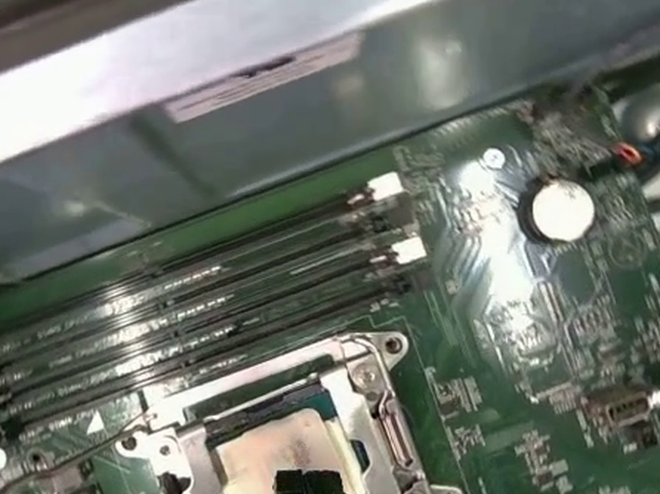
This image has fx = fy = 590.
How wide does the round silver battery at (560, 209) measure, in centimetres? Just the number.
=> 2.1
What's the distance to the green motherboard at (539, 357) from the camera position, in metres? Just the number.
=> 0.196
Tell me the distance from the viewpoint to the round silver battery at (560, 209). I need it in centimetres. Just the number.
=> 18.9
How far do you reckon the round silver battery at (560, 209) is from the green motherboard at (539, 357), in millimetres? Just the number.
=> 49
